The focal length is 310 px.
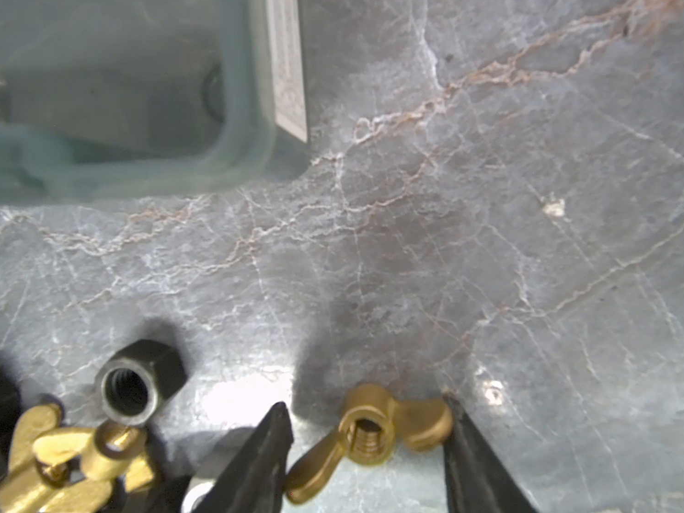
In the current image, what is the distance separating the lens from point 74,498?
4.52 inches

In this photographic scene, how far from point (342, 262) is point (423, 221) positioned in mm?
27

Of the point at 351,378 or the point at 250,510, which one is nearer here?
the point at 250,510

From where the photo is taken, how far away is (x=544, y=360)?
0.091 m

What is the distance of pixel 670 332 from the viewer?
0.278ft

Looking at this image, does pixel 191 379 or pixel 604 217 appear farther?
pixel 191 379

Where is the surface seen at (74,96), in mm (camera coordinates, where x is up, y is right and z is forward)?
(47, -84, 100)

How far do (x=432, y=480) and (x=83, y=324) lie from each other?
12.7cm

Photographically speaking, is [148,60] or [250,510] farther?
[148,60]

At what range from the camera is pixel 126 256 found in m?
0.106

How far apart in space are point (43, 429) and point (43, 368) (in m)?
0.019

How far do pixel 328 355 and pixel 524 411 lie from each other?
0.204 feet

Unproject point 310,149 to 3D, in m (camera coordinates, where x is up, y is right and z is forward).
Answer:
(0.030, -0.009, 0.092)

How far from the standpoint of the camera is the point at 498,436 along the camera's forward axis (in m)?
0.096

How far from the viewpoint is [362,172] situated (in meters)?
0.091

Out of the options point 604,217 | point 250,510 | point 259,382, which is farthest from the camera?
point 259,382

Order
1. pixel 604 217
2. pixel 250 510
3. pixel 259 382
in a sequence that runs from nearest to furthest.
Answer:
pixel 250 510 → pixel 604 217 → pixel 259 382

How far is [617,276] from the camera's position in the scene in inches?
3.34

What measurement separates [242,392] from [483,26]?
0.413ft

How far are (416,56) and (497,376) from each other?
9.0 cm

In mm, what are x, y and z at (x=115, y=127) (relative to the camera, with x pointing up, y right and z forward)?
(38, -71, 100)

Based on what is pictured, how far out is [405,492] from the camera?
0.339 feet

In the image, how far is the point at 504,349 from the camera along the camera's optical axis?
0.303 ft
